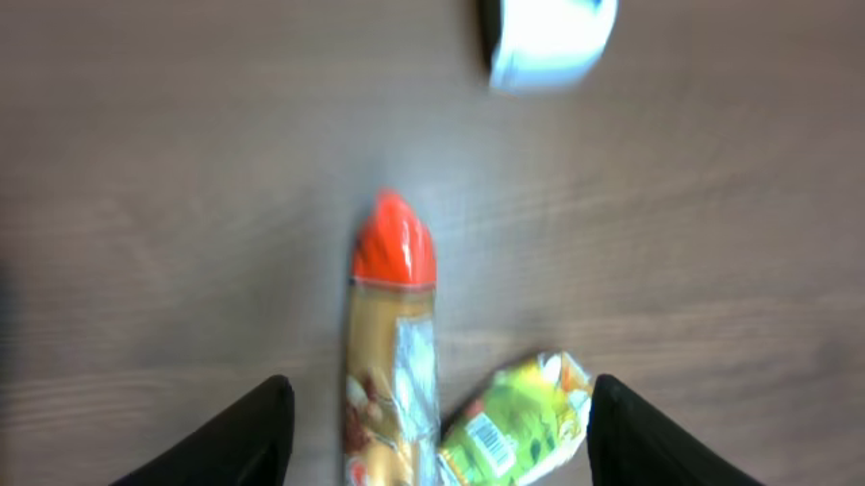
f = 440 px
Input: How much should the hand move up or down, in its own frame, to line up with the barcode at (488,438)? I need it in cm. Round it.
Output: It's 20 cm down.
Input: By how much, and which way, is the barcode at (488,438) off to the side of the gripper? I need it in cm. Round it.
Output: 4 cm right.
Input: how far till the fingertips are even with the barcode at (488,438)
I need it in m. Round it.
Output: Around 0.15 m forward.
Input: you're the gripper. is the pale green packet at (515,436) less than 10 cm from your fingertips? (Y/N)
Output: N
